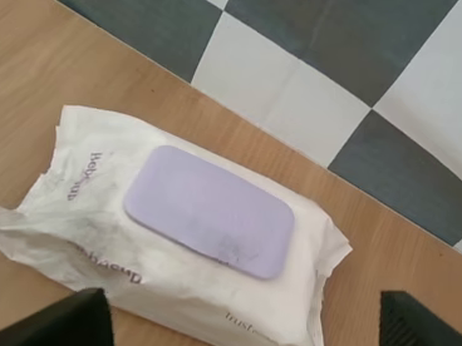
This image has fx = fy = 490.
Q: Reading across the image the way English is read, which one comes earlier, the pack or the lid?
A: The pack
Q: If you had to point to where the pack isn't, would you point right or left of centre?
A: Right
